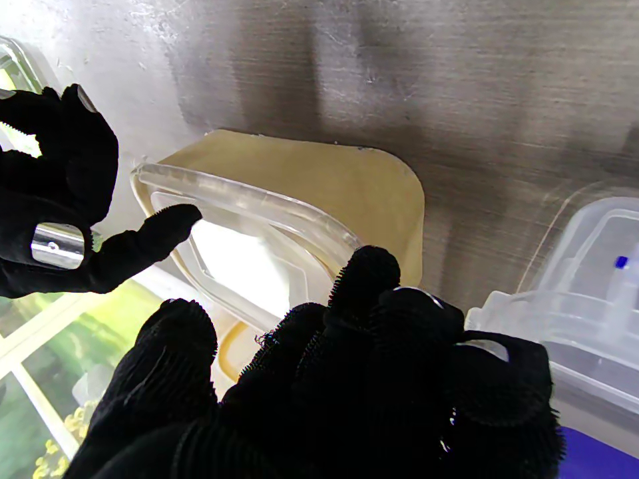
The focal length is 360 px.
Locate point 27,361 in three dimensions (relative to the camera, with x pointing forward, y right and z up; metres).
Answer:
(0.397, -0.356, -0.149)

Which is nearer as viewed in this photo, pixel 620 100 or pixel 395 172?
pixel 620 100

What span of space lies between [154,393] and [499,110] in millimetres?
135

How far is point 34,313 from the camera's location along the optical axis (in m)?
0.47

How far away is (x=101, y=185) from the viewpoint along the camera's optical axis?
0.519ft

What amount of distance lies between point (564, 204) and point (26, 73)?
0.43m

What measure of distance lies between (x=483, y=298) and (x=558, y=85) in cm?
10.4

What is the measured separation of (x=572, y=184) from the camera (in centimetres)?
13.2

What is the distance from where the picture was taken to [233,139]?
199 millimetres

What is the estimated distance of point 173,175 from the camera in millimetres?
167

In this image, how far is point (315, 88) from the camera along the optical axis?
0.531 ft

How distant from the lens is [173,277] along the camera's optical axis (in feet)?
1.55

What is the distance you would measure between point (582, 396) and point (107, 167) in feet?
0.84

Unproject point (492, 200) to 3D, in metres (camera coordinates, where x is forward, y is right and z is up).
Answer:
(0.152, 0.067, 0.015)

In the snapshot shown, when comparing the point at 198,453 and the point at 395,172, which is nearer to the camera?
the point at 198,453

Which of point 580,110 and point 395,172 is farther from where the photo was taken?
point 395,172

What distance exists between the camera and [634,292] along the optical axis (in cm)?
9.0

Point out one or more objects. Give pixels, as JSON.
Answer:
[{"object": "clear lid", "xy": [251, 222]}]
